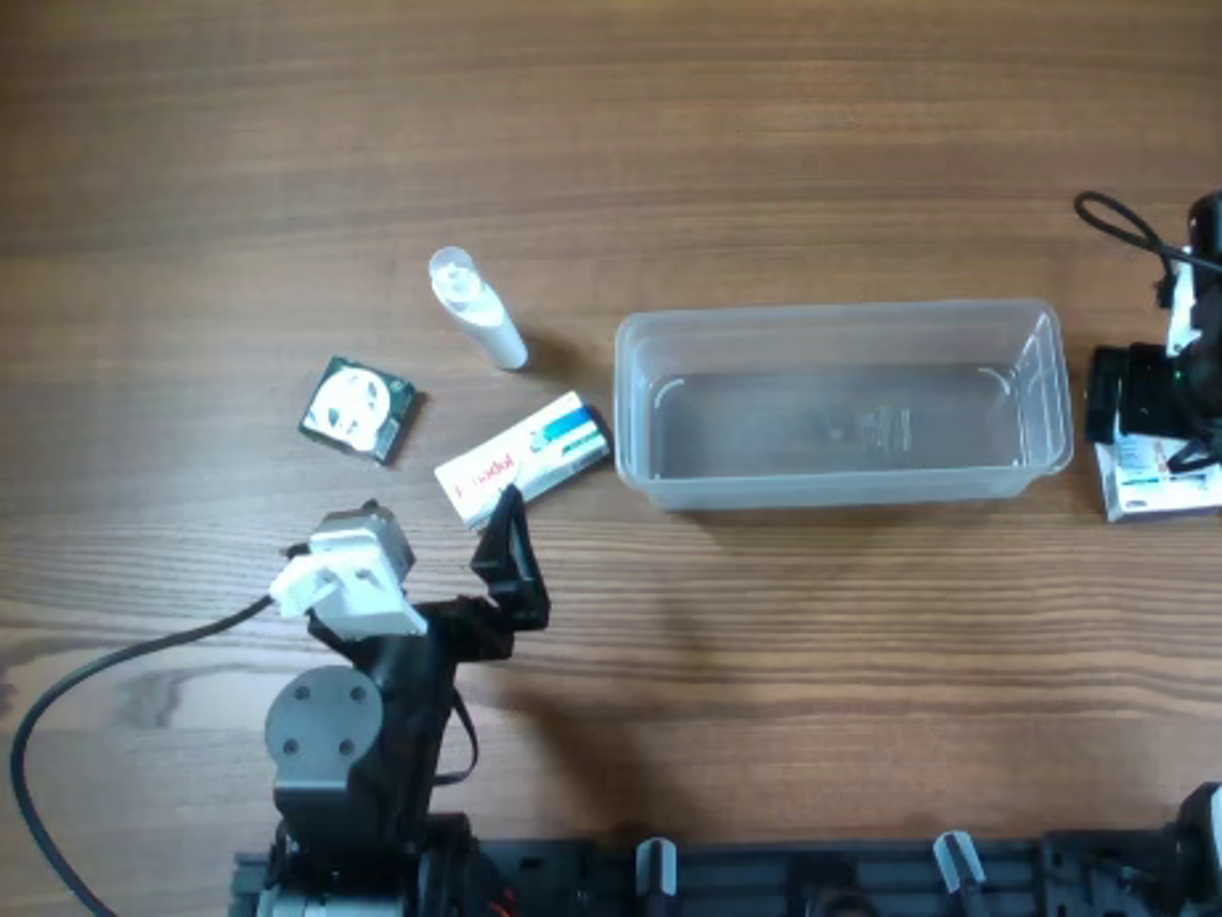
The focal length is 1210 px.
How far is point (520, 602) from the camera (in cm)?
71.0
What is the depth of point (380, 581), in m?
0.701
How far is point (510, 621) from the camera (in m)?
0.732
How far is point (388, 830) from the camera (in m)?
0.606
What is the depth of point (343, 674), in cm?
59.8
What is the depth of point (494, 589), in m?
0.705
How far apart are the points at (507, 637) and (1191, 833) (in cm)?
42.0
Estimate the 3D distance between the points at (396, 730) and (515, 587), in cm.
11.9
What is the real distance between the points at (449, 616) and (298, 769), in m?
0.130
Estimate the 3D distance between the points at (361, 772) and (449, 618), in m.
0.115
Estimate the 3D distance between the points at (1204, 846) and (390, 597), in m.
0.491
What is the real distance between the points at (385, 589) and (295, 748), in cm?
13.5
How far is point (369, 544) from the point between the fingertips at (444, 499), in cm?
5.6
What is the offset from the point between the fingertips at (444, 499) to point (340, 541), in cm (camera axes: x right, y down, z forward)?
-5.6, 2.5, -2.7
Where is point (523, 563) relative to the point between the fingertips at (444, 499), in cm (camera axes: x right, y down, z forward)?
5.6, 3.8, -2.6
